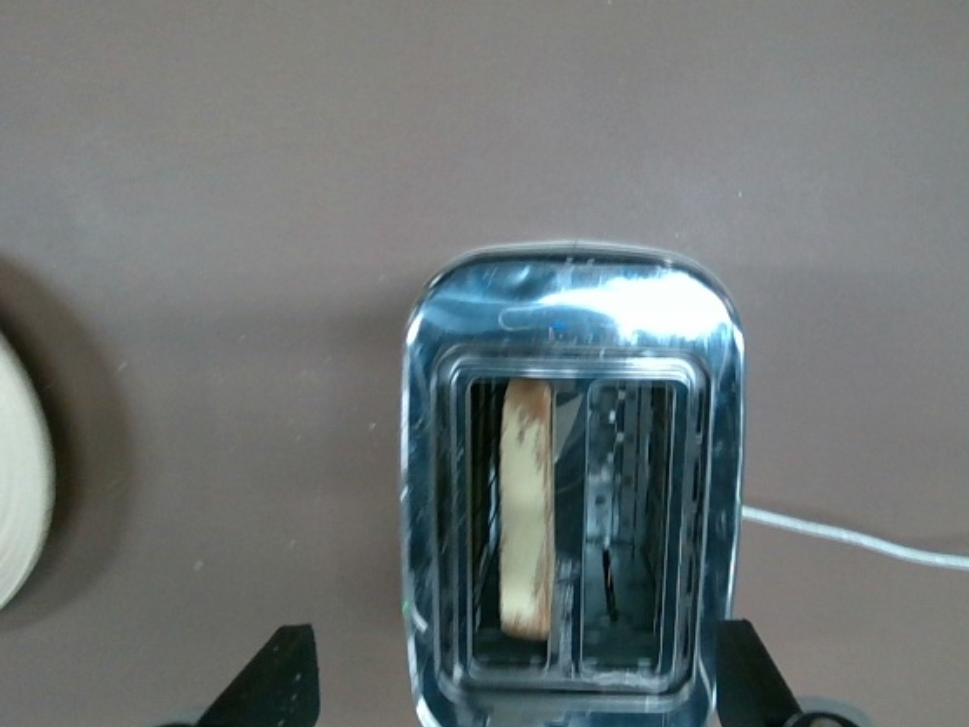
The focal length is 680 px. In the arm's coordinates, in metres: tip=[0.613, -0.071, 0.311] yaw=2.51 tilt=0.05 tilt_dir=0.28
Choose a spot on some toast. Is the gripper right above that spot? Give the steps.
Toast: at (527, 509)
Spot straight below the gripper: (542, 486)
Error right in the image ≈ -0.007 m
Error up in the image ≈ -0.011 m
Image right, in the arm's axes = (cos(yaw), sin(yaw)) = (cos(2.51), sin(2.51)) = (-0.807, 0.590)
Image up, in the arm's axes = (-sin(yaw), cos(yaw)) = (-0.590, -0.807)
Move = error right · image right + error up · image up = -0.007 · (-0.807, 0.590) + (-0.011) · (-0.590, -0.807) = (0.012, 0.005) m
New position = tip + move = (0.613, -0.071) + (0.012, 0.005) = (0.625, -0.066) m
Distance to move = √(0.012² + 0.005²) = 0.013 m
Lined up (within 0.02 m)? 0.013 < 0.02, so yes
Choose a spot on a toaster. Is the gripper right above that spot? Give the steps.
Toaster: at (574, 499)
Spot straight below the gripper: (542, 486)
Error right in the image ≈ 0.013 m
Error up in the image ≈ -0.013 m
Image right, in the arm's axes = (cos(yaw), sin(yaw)) = (cos(2.51), sin(2.51)) = (-0.807, 0.590)
Image up, in the arm's axes = (-sin(yaw), cos(yaw)) = (-0.590, -0.807)
Move = error right · image right + error up · image up = 0.013 · (-0.807, 0.590) + (-0.013) · (-0.590, -0.807) = (-0.003, 0.018) m
New position = tip + move = (0.613, -0.071) + (-0.003, 0.018) = (0.610, -0.053) m
Distance to move = √((-0.003)² + 0.018²) = 0.018 m
Lined up (within 0.02 m)? 0.018 < 0.02, so yes
